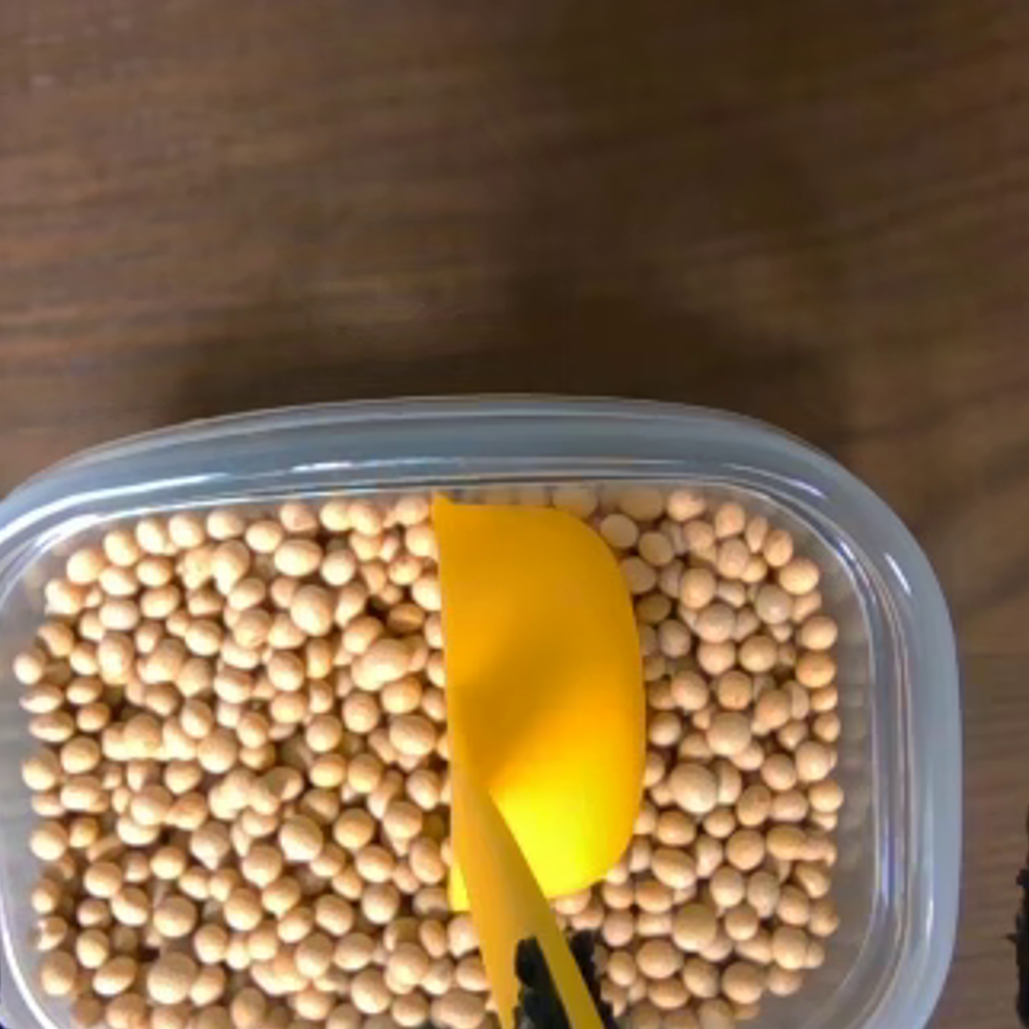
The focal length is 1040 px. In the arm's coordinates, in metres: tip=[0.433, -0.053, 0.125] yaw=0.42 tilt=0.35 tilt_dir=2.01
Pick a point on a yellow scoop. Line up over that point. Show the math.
Yellow scoop: pixel (538, 618)
Where the gripper would land: (473, 799)
Offset right in the picture ≈ 0.009 m
Offset up in the picture ≈ 0.023 m
Picture right, in the arm's axes = (cos(yaw), sin(yaw)) = (cos(0.42), sin(0.42)) = (0.913, 0.408)
Picture up, in the arm's axes = (-sin(yaw), cos(yaw)) = (-0.408, 0.913)
Move = offset right × picture right + offset up × picture up = 0.009 × (0.913, 0.408) + 0.023 × (-0.408, 0.913) = (-0.001, 0.025) m
New position = tip + move = (0.433, -0.053) + (-0.001, 0.025) = (0.432, -0.028) m
Length of the move = √((-0.001)² + 0.025²) = 0.025 m
Lined up to begin with (within 0.02 m)? 0.025 ≥ 0.02, so no
